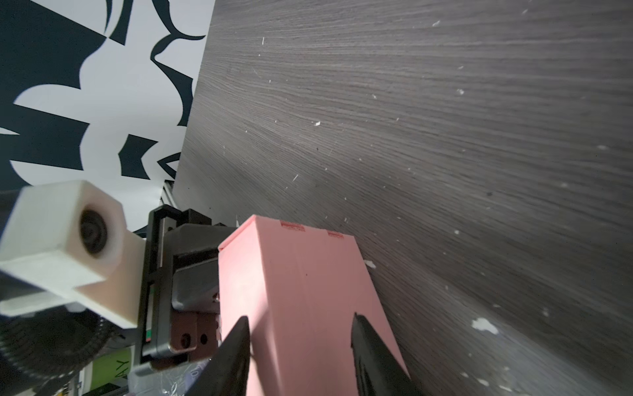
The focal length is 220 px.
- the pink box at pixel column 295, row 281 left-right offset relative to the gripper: left 2mm
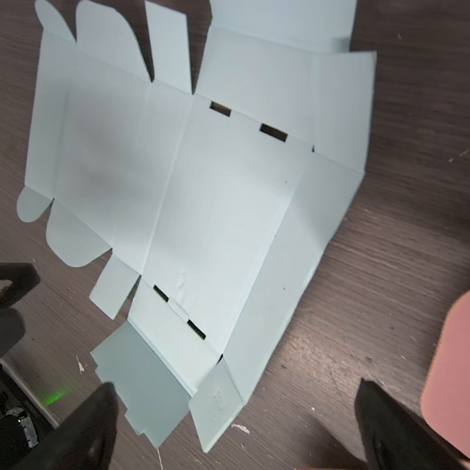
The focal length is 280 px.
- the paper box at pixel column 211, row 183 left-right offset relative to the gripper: left 18mm
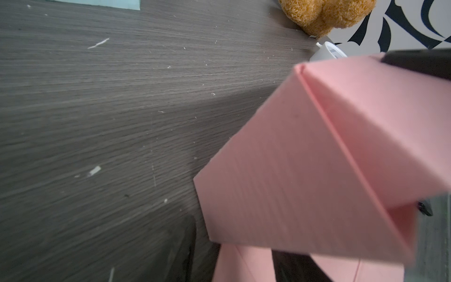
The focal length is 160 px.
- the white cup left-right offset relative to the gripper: right 201mm
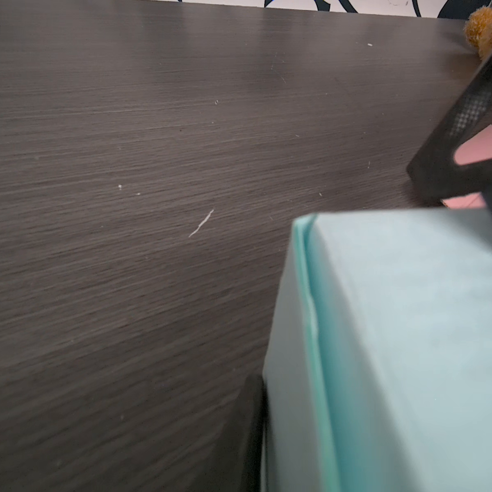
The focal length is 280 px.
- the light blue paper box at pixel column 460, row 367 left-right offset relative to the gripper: right 31mm
